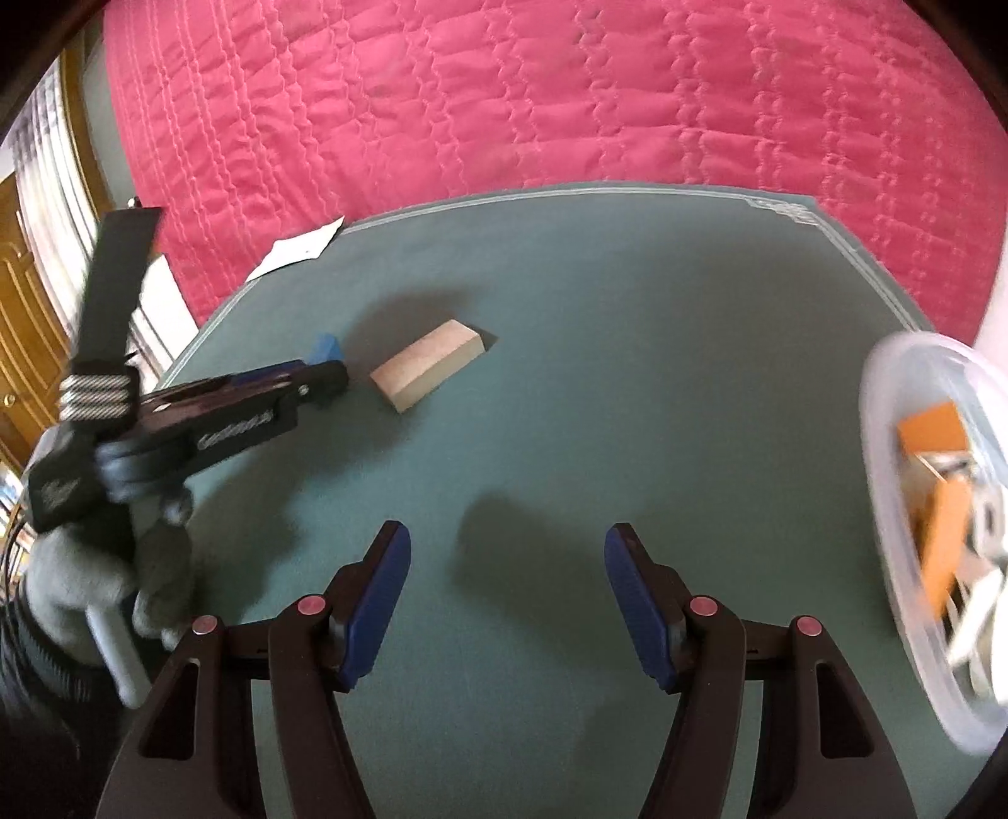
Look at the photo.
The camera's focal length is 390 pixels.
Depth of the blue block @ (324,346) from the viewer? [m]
About 0.206 m.
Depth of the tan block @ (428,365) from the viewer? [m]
About 0.197 m.
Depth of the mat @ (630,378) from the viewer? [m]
About 0.184 m.
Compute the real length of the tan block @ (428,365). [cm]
6.0 cm or so.
